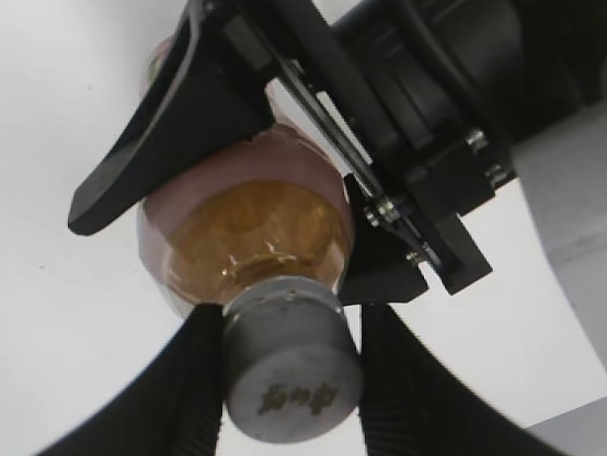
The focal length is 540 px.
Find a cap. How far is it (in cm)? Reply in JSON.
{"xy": [293, 368], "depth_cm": 10.4}
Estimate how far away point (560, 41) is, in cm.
10.9
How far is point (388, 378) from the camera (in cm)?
9.3
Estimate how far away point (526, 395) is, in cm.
49.4
